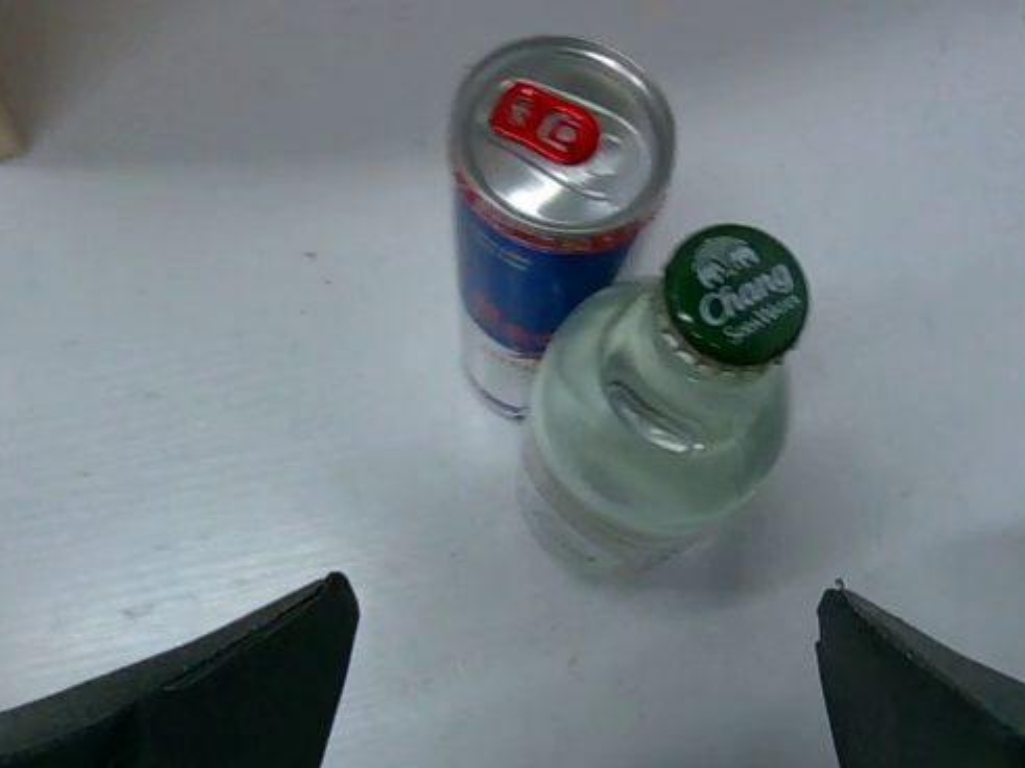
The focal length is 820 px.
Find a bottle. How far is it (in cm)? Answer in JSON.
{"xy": [656, 422], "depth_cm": 17.5}
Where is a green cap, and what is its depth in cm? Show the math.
Position in the image: (735, 291)
Endpoints: (664, 295), (806, 295)
Apparent size = 806 - 664 = 142 px
Actual size: about 2.6 cm
Depth = focal length * actual size / apparent size = 820 * 2.6 / 142 = 15.0 cm
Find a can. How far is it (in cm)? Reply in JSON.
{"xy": [560, 145], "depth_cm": 18.3}
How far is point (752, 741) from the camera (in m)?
0.29
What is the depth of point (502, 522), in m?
0.30
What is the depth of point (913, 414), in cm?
33.1
